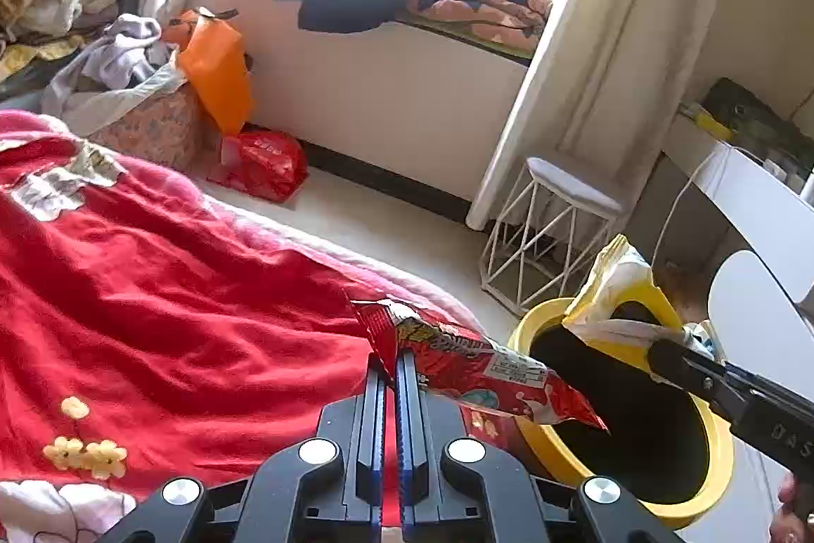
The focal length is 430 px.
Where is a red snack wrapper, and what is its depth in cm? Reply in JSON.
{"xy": [460, 364], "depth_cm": 12.9}
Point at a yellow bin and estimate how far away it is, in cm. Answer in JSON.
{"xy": [670, 450], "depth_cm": 36.3}
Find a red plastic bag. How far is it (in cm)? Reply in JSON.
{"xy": [264, 164], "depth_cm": 140.0}
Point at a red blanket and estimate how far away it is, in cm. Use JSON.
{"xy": [15, 304], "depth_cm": 23.6}
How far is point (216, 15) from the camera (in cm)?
128.7
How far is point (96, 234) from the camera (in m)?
0.320
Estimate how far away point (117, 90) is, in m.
1.073
